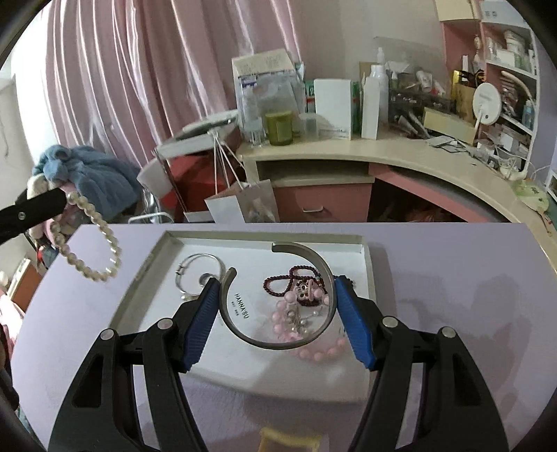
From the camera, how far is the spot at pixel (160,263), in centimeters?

28.5 cm

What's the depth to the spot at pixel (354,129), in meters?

0.589 m

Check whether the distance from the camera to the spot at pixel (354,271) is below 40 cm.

Yes

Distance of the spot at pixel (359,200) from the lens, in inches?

25.4 in

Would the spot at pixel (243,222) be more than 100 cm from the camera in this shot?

No

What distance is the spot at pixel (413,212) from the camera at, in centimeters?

78.0 cm

